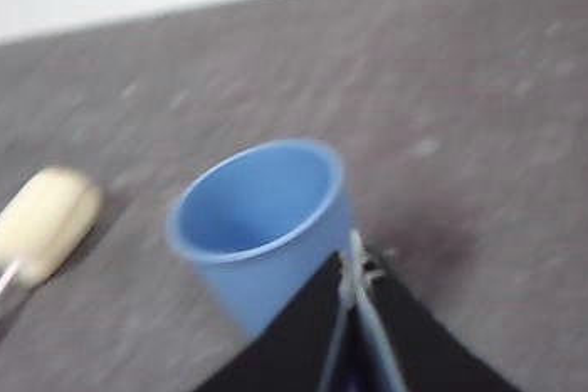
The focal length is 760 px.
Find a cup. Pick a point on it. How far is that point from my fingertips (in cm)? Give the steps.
Where the fingertips would meet: pixel (353, 270), depth ≈ 13.4 cm
Cup: pixel (259, 224), depth ≈ 39.4 cm
Forward = object depth - fingertip depth = 39.4 - 13.4 = 26.0 cm
Right of the fingertips ≈ -4.9 cm
Down from the fingertips ≈ 2.7 cm
Distance = √(forward² + right² + down²) = √(26.0² + (-4.9)² + 2.7²) = 26.6 cm
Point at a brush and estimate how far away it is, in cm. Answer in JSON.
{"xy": [7, 268], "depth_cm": 52.3}
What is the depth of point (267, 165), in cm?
38.1
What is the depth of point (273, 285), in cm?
32.3
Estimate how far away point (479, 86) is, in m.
0.564
